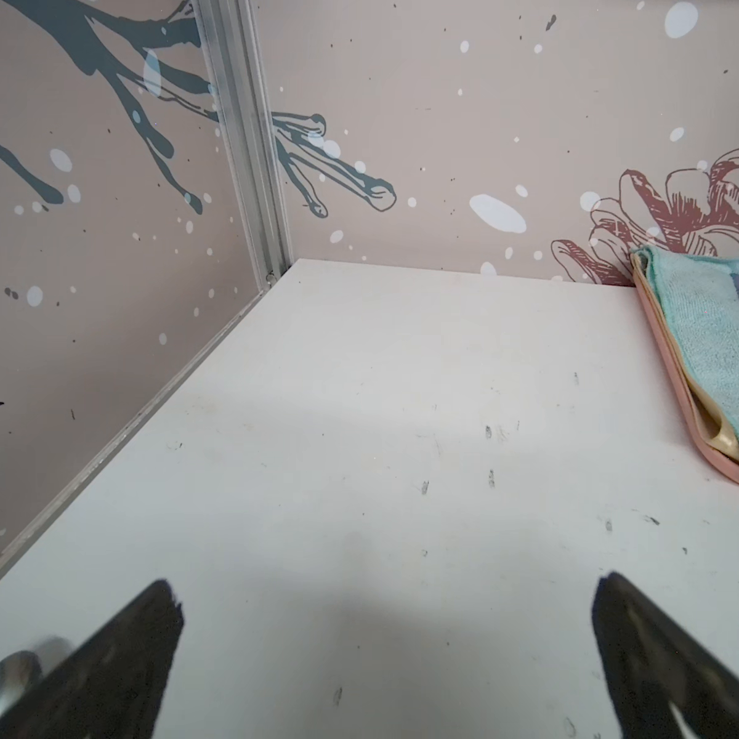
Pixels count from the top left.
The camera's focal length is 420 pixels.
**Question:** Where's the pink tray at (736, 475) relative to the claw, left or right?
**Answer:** Right.

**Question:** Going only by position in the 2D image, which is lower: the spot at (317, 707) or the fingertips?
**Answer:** The spot at (317, 707).

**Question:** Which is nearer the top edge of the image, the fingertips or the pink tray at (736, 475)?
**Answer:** The pink tray at (736, 475).

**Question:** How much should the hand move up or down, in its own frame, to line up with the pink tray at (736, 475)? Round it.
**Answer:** Down by 7 cm.

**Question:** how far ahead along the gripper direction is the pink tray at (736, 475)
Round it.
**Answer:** ~11 cm.

